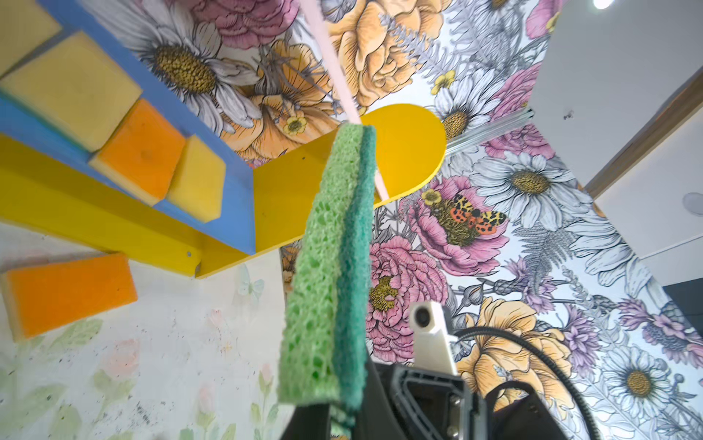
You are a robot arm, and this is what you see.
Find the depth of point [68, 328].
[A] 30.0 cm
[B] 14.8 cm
[A] 30.0 cm
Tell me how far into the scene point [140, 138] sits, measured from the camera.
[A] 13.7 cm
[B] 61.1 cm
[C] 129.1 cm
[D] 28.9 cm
[D] 28.9 cm
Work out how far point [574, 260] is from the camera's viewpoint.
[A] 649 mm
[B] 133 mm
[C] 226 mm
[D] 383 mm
[A] 649 mm
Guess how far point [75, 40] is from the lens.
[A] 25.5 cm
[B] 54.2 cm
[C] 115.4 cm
[A] 25.5 cm
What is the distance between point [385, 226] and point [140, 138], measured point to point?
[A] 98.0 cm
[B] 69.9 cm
[B] 69.9 cm
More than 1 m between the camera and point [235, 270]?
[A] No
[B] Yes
[A] No
